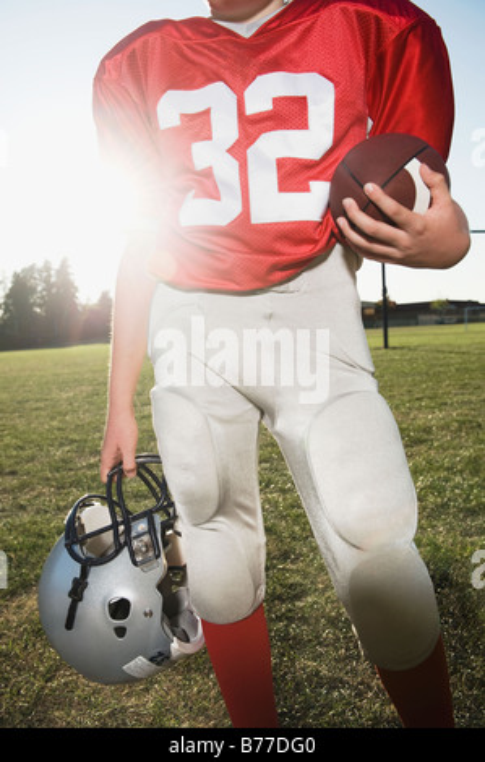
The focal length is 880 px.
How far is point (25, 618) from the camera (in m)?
2.010
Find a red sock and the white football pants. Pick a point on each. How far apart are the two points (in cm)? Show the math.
Red sock: pixel (244, 670), depth ≈ 137.3 cm
White football pants: pixel (315, 438), depth ≈ 117.9 cm
Offset across the image ≈ 38.8 cm
Depth offset = 137.3 - 117.9 = 19.4 cm
Straight-line distance = √(offset across the image² + depth offset²) = √(38.8² + 19.4²) = 43.4 cm
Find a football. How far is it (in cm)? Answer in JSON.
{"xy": [385, 172], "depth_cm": 117.7}
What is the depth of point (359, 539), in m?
1.159
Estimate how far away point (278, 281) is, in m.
1.239
